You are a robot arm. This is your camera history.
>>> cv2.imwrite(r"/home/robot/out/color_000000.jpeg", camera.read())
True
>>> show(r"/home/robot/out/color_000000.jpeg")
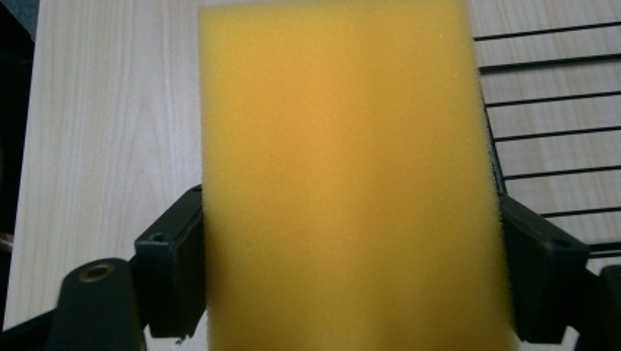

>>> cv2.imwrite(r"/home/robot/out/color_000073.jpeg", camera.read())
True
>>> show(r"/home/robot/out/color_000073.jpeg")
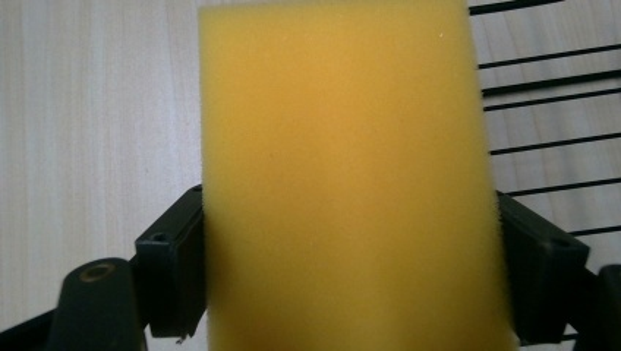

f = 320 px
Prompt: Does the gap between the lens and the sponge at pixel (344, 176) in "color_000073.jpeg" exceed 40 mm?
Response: Yep

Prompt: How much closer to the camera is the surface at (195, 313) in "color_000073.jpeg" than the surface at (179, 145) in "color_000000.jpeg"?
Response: 109 mm

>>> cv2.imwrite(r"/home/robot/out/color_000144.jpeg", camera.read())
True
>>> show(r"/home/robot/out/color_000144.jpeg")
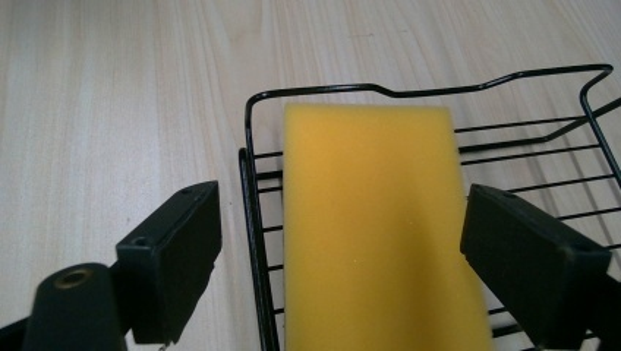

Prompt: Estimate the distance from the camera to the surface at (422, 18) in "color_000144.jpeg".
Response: 236 mm

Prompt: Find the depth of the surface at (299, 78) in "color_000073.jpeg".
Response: 72 mm

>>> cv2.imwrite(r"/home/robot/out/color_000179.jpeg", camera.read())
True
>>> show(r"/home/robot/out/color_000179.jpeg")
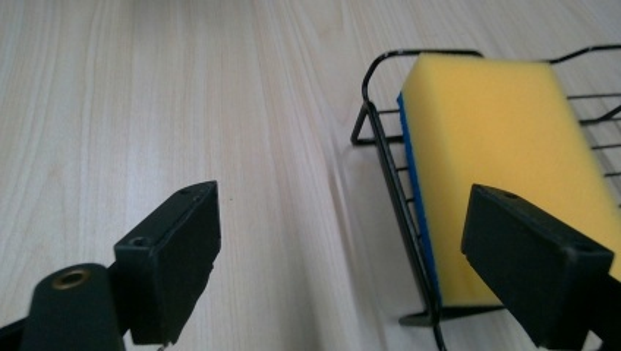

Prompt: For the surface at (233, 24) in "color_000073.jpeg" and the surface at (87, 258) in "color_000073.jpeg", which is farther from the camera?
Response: The surface at (87, 258) in "color_000073.jpeg"

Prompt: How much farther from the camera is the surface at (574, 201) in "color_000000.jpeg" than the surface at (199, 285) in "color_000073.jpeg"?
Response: 95 mm

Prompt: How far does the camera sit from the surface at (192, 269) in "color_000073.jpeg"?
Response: 71 mm

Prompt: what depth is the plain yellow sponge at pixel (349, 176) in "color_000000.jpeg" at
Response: 69 mm

